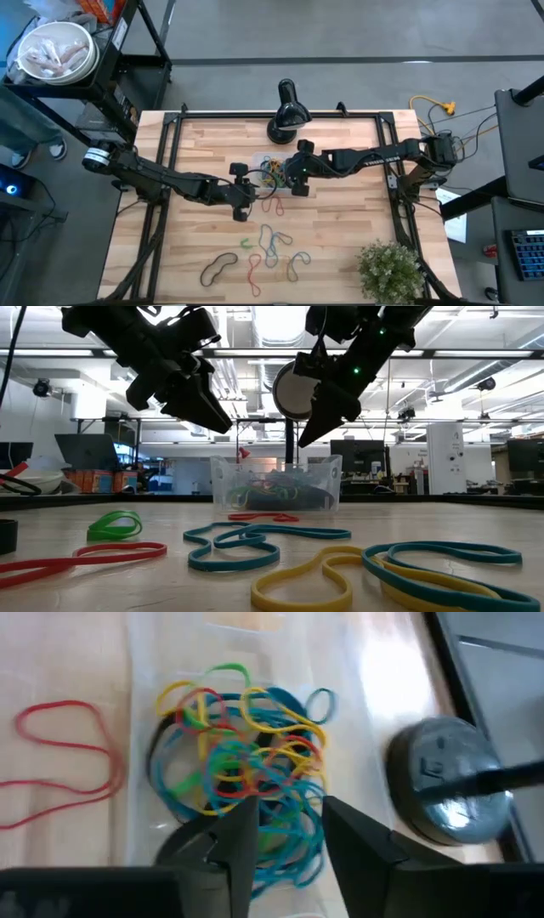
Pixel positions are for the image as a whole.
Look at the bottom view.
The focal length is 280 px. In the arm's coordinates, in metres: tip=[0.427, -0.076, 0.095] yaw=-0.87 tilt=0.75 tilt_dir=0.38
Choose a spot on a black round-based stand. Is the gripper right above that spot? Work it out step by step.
Black round-based stand: pixel (446, 791)
Going straight down, the gripper lands at: (244, 835)
Offset right in the picture ≈ 0.176 m
Offset up in the picture ≈ 0.041 m
Picture right, in the arm's axes = (cos(yaw), sin(yaw)) = (cos(-0.87), sin(-0.87)) = (0.645, -0.764)
Picture up, in the arm's axes = (-sin(yaw), cos(yaw)) = (0.764, 0.645)
Move = offset right · picture right + offset up · picture up = 0.176 · (0.645, -0.764) + 0.041 · (0.764, 0.645) = (0.145, -0.108) m
Goal = tip + move = (0.427, -0.076) + (0.145, -0.108) = (0.572, -0.184) m
Distance to move = √(0.145² + (-0.108)²) = 0.181 m
Lined up (within 0.02 m)? 0.181 ≥ 0.02, so no
